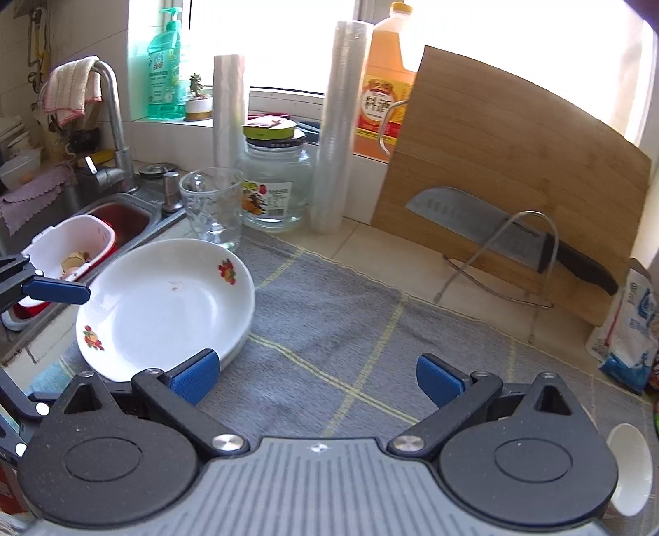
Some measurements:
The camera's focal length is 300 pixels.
Prompt: What's the z-distance of point (x=419, y=43) from the camera?
(1) 6.0 in
(2) 11.9 in
(3) 3.1 in
Response: 2

Prompt: What is the Euclidean distance between point (x=151, y=462) and point (x=169, y=195)?
(1) 10.3 in
(2) 72.3 in
(3) 37.8 in
(4) 19.8 in
Response: 4

Prompt: Q: distance between point (x=404, y=437) and point (x=419, y=43)?
(1) 39.8 in
(2) 26.4 in
(3) 59.9 in
(4) 17.5 in
Response: 4

Prompt: Which has the larger distance to the camera, point (x=508, y=371) or point (x=151, y=462)?
(1) point (x=151, y=462)
(2) point (x=508, y=371)
Response: 2

